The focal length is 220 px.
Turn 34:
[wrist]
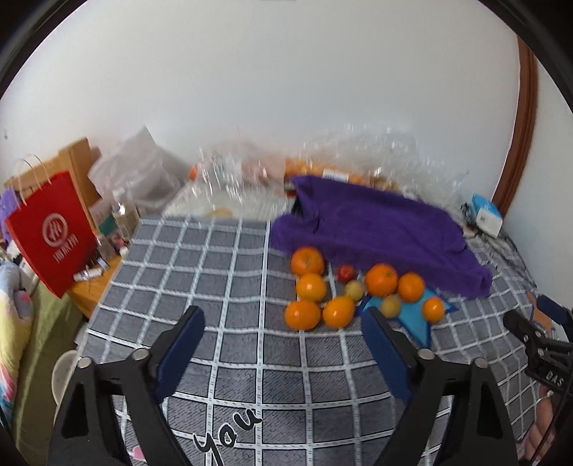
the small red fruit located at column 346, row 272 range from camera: 26 cm
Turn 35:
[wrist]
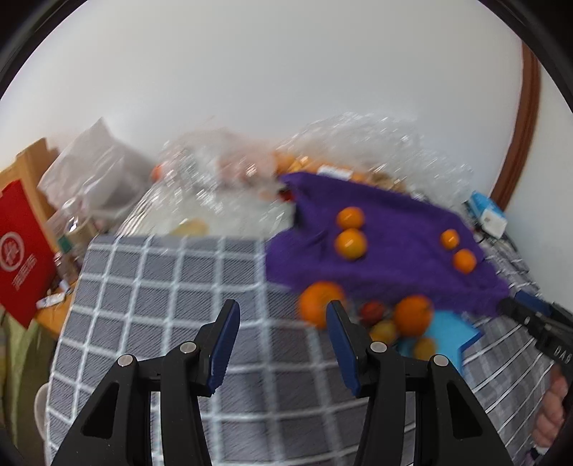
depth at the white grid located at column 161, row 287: 19 cm
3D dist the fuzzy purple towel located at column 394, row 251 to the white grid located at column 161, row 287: 28 cm
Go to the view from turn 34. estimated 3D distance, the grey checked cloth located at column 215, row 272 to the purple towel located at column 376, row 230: 27 cm
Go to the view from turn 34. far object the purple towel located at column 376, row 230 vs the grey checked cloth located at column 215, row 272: The purple towel
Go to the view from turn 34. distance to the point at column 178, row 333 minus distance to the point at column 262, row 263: -20 cm
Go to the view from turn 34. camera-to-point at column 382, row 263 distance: 27 cm
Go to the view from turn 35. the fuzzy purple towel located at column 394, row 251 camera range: 27 cm
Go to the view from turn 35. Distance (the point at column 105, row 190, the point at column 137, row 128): 18 cm
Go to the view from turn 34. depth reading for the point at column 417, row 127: 44 cm
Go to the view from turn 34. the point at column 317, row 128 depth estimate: 48 cm
